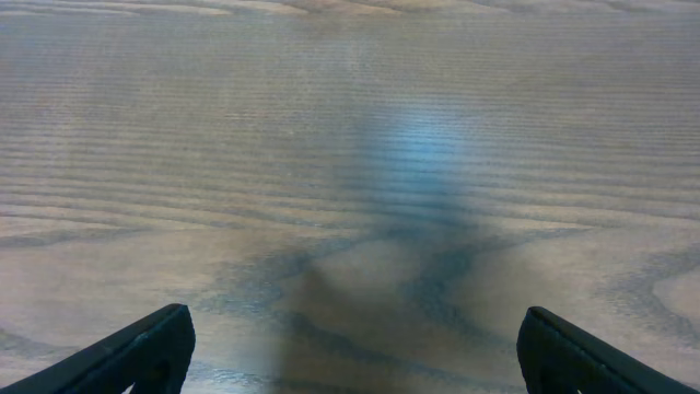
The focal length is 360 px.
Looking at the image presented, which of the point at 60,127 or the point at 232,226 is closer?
the point at 232,226

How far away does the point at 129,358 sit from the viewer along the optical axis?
0.230ft

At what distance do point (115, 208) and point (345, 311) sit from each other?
149mm

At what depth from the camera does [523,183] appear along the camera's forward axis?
21.2 cm

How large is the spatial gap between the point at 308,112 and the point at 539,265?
16.7cm

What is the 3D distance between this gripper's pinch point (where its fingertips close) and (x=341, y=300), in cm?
9.2

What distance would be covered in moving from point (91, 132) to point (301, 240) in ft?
0.531

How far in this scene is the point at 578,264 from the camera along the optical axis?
0.191 meters

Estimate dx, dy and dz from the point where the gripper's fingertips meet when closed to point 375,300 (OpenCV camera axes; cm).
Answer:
(1.3, 1.9, 8.9)

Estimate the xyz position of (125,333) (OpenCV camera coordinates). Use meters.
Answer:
(-0.048, 0.028, 0.074)

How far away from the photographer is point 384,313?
18.2 centimetres

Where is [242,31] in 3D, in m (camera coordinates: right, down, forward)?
(-0.085, -0.128, 0.270)

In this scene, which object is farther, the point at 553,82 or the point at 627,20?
the point at 627,20

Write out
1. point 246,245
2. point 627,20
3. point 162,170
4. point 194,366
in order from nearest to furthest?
point 194,366
point 246,245
point 162,170
point 627,20

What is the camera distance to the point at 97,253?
0.647 feet

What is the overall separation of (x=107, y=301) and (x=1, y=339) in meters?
0.051

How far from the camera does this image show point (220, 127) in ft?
0.762

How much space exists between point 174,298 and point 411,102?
7.30 inches

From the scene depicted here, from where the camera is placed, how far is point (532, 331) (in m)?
0.089

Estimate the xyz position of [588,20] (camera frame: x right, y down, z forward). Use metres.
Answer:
(0.182, -0.137, 0.271)

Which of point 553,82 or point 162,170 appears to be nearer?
point 162,170

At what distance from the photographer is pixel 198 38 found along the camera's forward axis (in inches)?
10.54

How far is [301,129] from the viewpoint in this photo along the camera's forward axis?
230 mm

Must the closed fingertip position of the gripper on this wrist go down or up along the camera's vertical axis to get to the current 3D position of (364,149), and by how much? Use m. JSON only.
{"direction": "up", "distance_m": 0.064}

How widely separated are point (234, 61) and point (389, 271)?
0.186 m

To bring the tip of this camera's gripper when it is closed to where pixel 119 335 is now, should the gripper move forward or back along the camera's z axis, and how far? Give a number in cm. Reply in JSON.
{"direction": "back", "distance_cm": 2.3}

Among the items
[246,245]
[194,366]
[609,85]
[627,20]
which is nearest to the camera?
[194,366]
